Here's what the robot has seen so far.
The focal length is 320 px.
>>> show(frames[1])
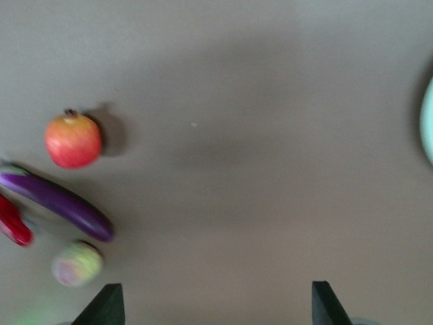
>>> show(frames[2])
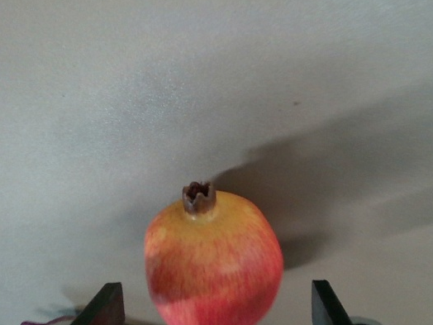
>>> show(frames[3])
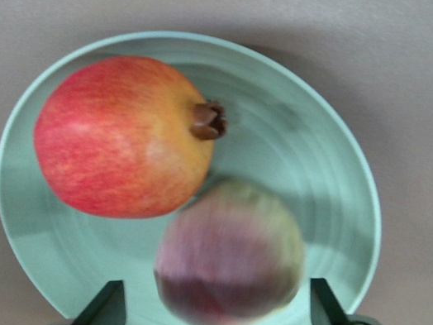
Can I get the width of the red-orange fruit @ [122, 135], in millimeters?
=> 75 millimetres or so.
